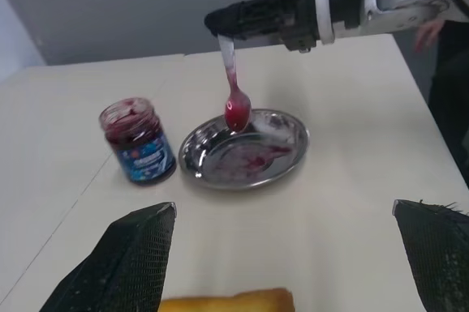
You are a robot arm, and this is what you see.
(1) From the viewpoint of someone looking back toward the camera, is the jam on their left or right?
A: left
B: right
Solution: B
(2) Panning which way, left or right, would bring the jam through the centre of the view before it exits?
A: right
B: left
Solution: B
